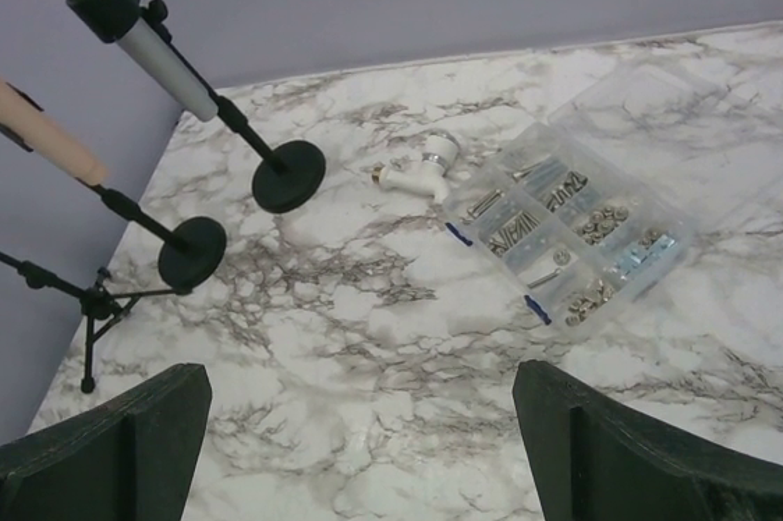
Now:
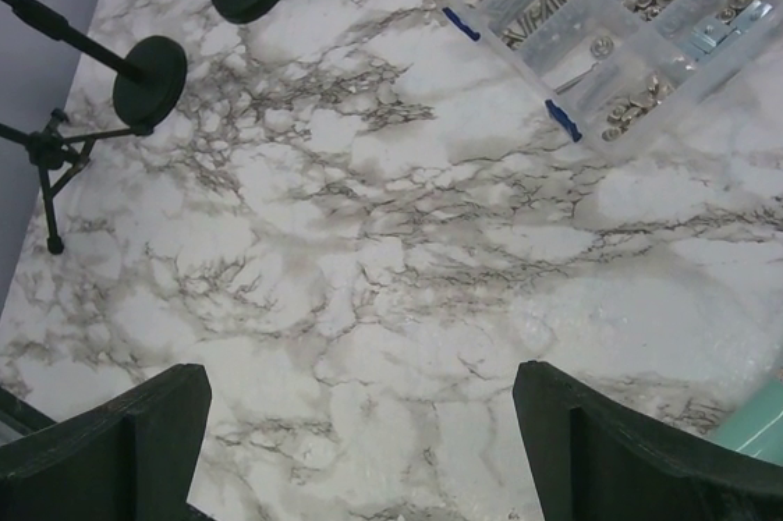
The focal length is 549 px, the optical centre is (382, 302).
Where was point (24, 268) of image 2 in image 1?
[50, 404]
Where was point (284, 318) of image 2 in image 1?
[307, 457]
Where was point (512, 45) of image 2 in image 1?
[495, 250]
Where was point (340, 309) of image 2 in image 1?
[357, 451]
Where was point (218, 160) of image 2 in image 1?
[250, 320]
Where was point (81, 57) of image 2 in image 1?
[128, 226]
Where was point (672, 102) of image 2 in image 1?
[614, 300]
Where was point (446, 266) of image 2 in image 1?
[448, 416]
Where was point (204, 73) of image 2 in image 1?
[241, 248]
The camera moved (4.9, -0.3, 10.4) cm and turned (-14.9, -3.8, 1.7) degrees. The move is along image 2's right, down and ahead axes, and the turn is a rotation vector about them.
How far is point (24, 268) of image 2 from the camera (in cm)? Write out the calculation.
Match in image 1: (50, 404)
Lens distortion: small
Corrected for the turn = (50, 404) rotated by (14.9, 3.8, -1.7) degrees = (104, 268)
Parallax in x = 104 − 24 = 80 px
Pixels from centre = 104 − 382 = -278 px
Depth = (focal length × move right − pixels from centre × move ahead) / parallax = (549 × 4.9 − (-278) × 10.4) / 80 = (2690.1 − (-2891.2)) / 80 = 5581.3 / 80 = 69.8 cm
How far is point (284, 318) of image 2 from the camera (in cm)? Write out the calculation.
Match in image 1: (307, 457)
Lens distortion: small
Corrected for the turn = (307, 457) rotated by (14.9, 3.8, -1.7) degrees = (348, 311)
Parallax in x = 348 − 284 = 64 px
Pixels from centre = 348 − 382 = -34 px
Depth = (focal length × move right − pixels from centre × move ahead) / parallax = (549 × 4.9 − (-34) × 10.4) / 64 = (2690.1 − (-353.6)) / 64 = 3043.7 / 64 = 47.6 cm
